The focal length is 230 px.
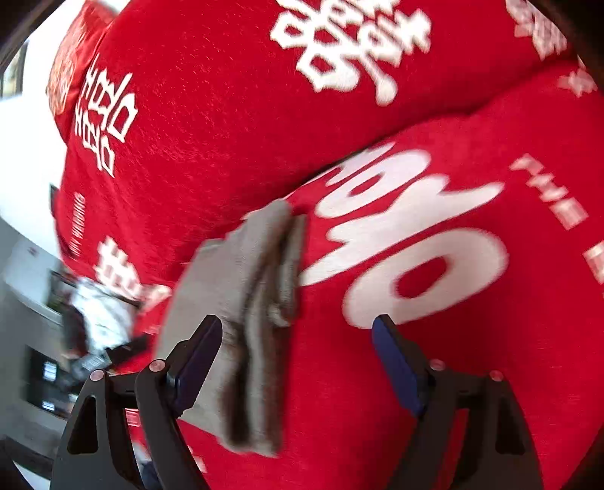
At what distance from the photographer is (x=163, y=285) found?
2.100 ft

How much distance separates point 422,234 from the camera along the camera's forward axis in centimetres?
15.7

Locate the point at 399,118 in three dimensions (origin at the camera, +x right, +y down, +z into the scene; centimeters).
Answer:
(12.8, -17.2, 22.9)

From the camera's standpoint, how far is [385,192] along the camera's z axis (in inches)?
8.28

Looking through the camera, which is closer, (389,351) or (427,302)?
(389,351)

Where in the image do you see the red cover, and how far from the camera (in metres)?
(472, 339), 0.097 metres

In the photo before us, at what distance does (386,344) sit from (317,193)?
0.773 ft

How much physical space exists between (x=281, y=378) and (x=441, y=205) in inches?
7.50

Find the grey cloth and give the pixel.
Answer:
[242,302]

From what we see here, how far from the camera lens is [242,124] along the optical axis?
255mm

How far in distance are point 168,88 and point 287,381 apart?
1.316 ft

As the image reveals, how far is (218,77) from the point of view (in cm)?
22.2

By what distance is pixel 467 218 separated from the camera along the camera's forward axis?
0.14 m

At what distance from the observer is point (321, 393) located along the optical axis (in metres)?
0.14

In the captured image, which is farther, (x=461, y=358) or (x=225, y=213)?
(x=225, y=213)

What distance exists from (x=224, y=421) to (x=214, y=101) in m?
0.35

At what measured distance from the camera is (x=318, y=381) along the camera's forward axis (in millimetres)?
148

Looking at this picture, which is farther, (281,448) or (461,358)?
(281,448)

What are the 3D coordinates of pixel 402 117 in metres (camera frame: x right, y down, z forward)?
(0.131, -0.173, 0.227)
